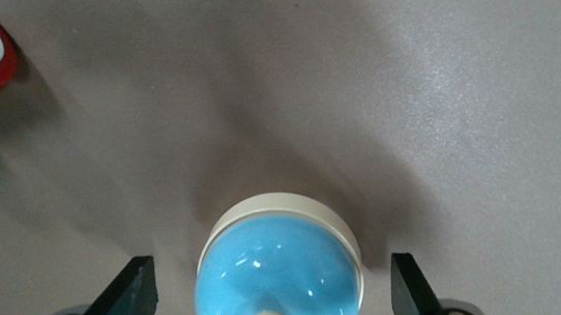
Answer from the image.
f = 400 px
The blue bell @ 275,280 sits 12 cm from the camera.
